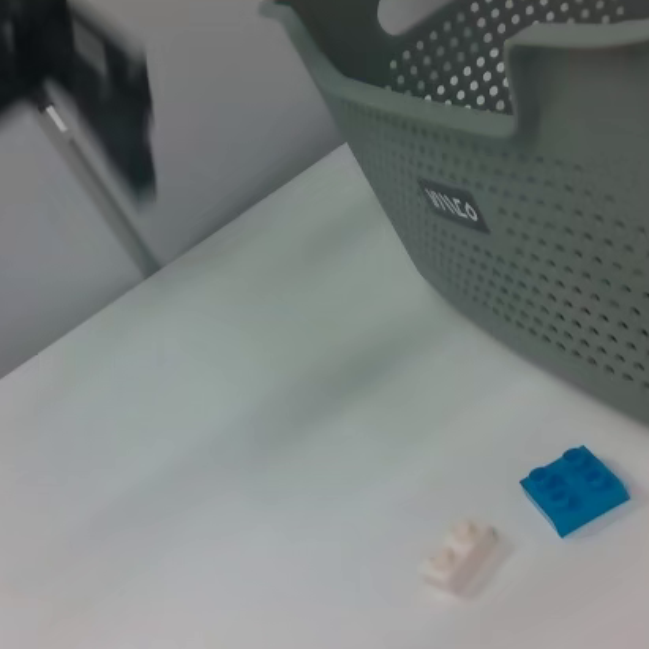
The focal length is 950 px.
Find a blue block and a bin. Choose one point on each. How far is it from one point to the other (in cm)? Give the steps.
Blue block: pixel (572, 490), depth: about 38.5 cm
Bin: pixel (556, 190), depth: about 32.3 cm
Difference across the image: about 11.4 cm
Depth difference = 38.5 - 32.3 = 6.2 cm
Distance = sqrt(difference across the image^2 + depth difference^2) = sqrt(11.4^2 + 6.2^2) = 13.0 cm
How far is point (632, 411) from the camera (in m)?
0.392
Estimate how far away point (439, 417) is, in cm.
47.8
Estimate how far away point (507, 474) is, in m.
0.424
